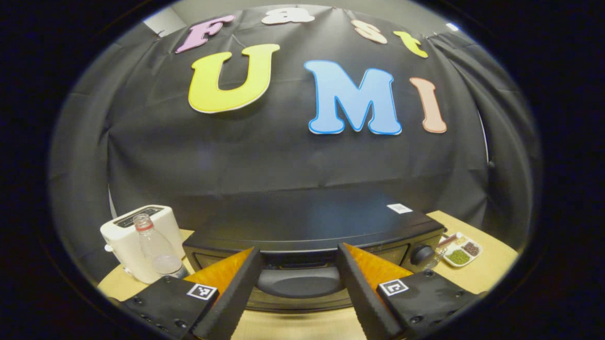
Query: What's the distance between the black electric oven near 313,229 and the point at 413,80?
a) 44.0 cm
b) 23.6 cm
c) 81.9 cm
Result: c
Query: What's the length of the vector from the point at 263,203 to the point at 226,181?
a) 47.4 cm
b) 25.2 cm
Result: b
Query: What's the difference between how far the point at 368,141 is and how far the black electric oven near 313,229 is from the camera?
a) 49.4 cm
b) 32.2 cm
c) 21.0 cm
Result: b
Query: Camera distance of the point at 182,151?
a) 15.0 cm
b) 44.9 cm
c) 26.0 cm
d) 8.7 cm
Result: b
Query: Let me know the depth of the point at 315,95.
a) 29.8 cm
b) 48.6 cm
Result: b
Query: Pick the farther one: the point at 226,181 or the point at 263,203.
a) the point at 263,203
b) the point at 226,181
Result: b
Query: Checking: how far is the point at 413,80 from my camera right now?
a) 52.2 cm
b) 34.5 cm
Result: a
